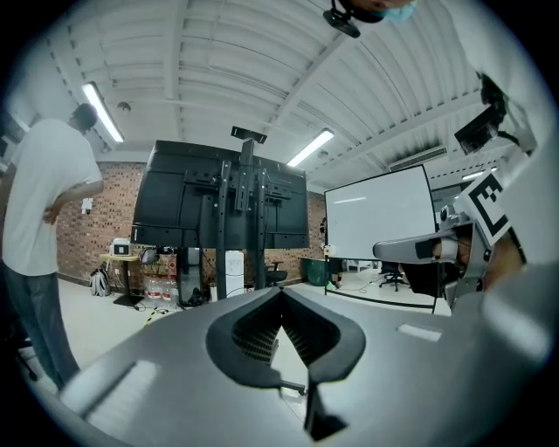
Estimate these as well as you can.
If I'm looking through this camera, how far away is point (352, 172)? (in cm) 296
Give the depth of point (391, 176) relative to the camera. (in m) 1.03
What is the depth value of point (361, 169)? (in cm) 281
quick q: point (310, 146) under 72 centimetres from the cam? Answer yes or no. no
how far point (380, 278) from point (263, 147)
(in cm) 395
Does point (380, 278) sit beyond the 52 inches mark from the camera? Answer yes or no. yes
